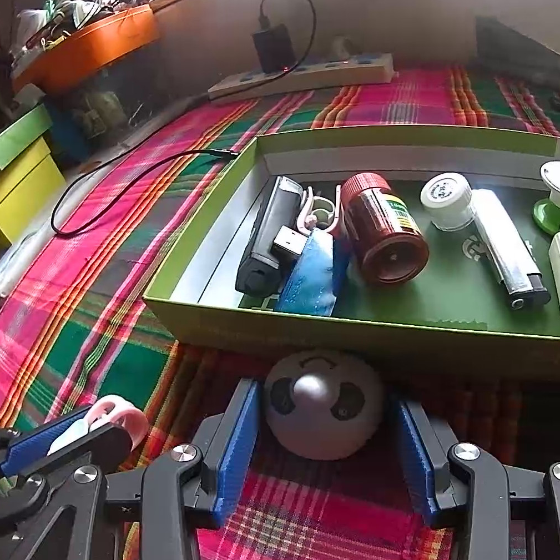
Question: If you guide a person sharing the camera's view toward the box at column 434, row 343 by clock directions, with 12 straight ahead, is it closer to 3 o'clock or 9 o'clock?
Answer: 3 o'clock

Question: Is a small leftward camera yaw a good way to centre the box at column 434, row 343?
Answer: no

